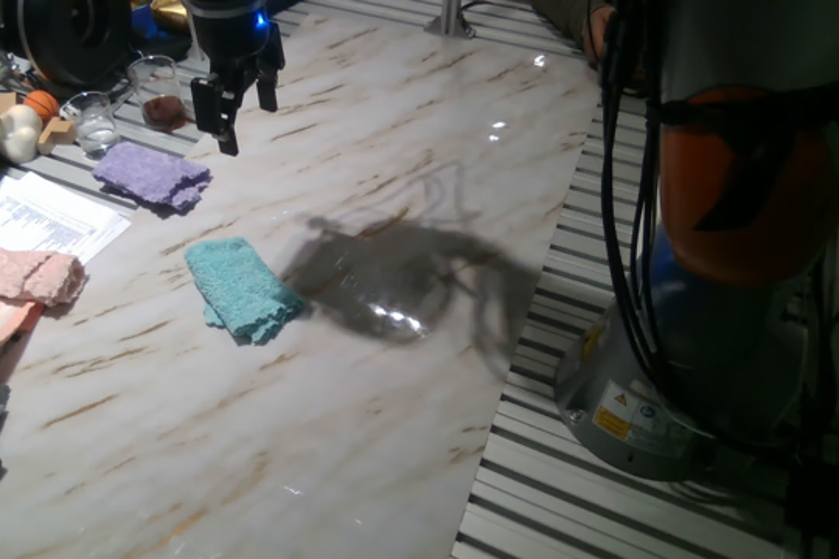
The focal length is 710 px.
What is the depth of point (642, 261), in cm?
69.6
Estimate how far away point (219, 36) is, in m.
0.710
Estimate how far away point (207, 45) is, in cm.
72.6
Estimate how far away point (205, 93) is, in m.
0.730
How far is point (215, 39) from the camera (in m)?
0.715
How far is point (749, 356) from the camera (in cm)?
65.4
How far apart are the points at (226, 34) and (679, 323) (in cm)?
51.5
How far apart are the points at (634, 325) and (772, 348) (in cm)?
12.3
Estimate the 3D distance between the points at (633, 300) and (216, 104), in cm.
46.0
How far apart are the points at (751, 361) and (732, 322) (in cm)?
4.2
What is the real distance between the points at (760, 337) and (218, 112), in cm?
56.7
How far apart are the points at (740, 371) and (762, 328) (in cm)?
4.4
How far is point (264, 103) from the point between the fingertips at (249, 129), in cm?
4.3
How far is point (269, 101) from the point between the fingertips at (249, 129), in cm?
4.5
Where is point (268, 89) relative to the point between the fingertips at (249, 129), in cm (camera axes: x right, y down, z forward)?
2.2, -4.8, 0.0
